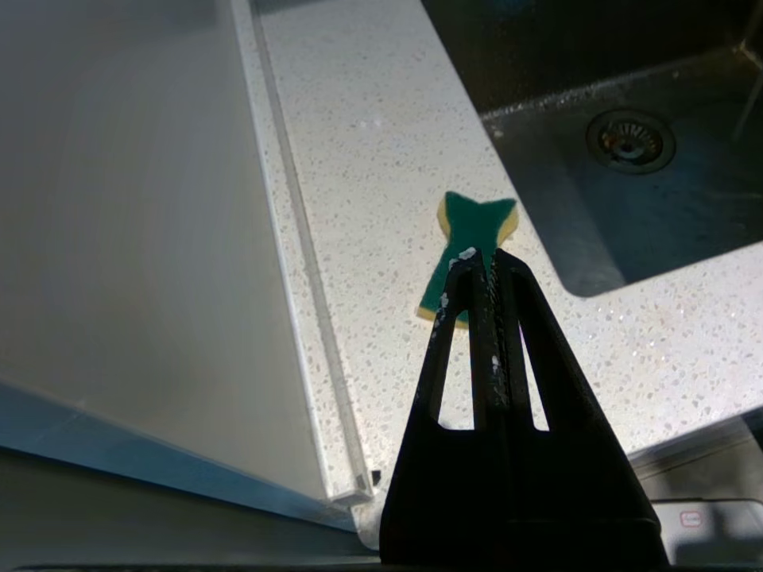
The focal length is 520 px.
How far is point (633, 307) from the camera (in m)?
0.34
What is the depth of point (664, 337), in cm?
32.5
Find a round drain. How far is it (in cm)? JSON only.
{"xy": [631, 141], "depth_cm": 70.1}
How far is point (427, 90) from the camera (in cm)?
44.7
